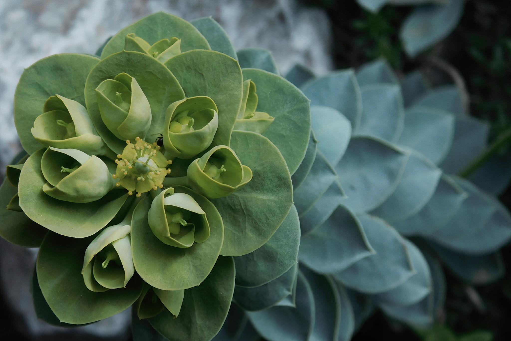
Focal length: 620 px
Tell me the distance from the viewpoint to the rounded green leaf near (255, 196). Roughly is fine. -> That's 79 millimeters.
